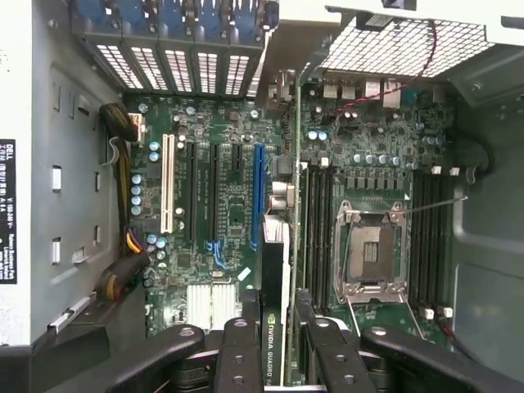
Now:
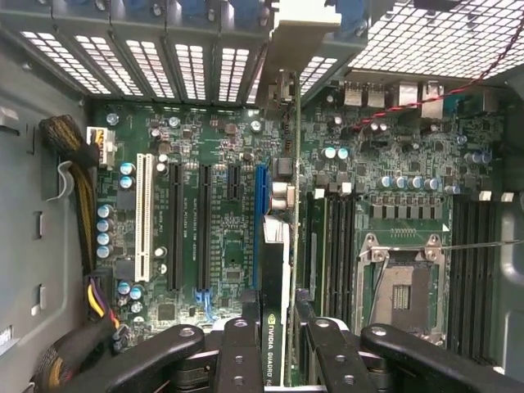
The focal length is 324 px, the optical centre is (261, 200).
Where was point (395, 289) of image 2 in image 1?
[365, 245]
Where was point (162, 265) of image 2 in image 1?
[180, 223]
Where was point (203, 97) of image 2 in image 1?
[213, 91]
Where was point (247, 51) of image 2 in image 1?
[247, 58]
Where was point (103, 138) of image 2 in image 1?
[138, 122]
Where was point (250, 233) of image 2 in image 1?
[250, 198]
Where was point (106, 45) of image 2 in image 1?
[151, 53]
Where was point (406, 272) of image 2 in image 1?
[374, 231]
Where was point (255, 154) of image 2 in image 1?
[253, 136]
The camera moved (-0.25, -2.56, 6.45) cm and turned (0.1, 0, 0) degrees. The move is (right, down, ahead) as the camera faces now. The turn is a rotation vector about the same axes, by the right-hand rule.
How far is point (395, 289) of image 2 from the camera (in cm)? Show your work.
Same point in image 1: (365, 245)
Lens distortion: small
Without the rotation = (365, 245) rotated by (-0.1, 0, 0) degrees = (365, 246)
Parallax in y = 246 − 289 = -43 px
Pixels from centre = 246 − 200 = 46 px
Depth = (focal length × move down − pixels from centre × move ahead) ÷ parallax = (324 × (-2.56) − 46 × 6.45) ÷ (-43) = (-829.44 − 296.7) ÷ (-43) = -1126.14 ÷ (-43) = 26.2 cm
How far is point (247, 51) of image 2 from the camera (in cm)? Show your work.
Same point in image 1: (247, 58)
Lens distortion: small
Without the rotation = (247, 58) rotated by (-0.1, 0, 0) degrees = (247, 59)
Parallax in y = 59 − 51 = 8 px, too small to triangulate
Estimated depth ≈ 14.2 cm
